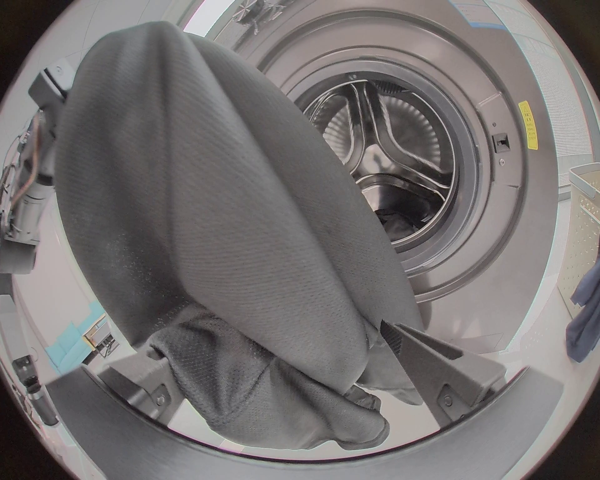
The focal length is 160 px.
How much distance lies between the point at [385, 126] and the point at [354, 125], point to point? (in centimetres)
8.6 cm
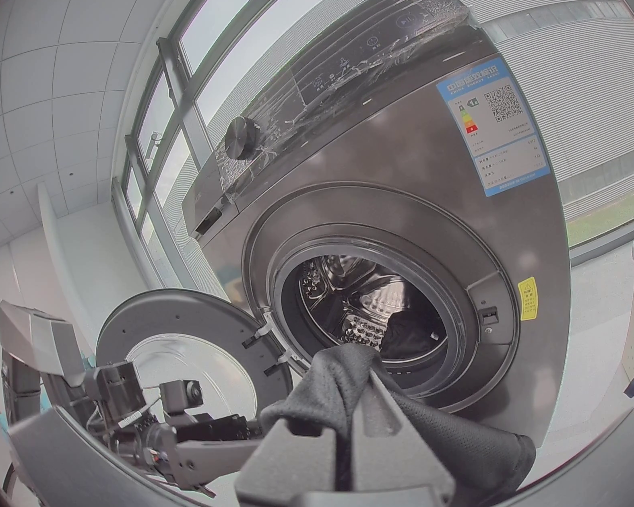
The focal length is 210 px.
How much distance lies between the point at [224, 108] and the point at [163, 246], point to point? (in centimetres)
193.2 cm
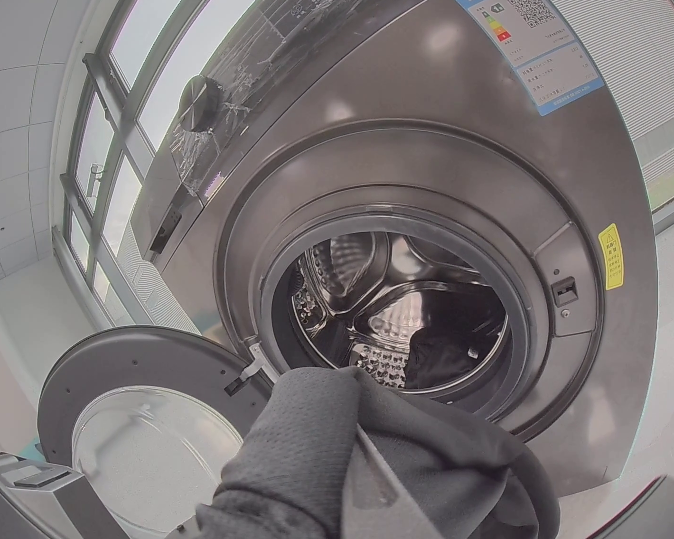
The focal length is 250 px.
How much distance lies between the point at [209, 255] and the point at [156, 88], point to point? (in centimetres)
162.8 cm
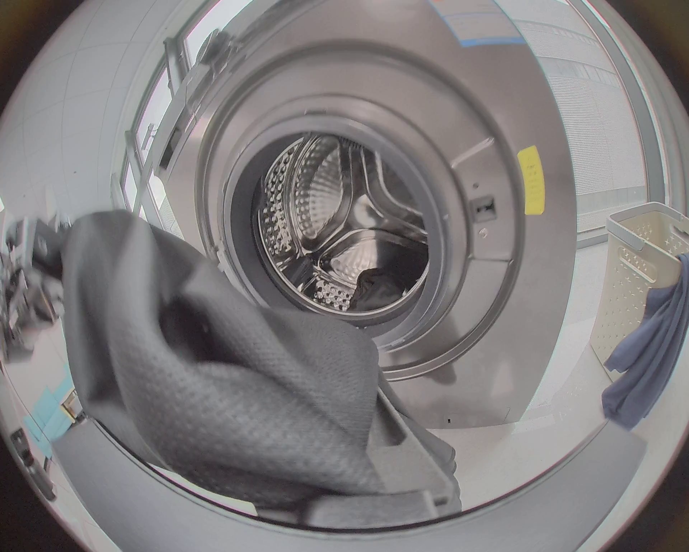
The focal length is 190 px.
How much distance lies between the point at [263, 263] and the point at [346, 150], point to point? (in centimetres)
33.3 cm
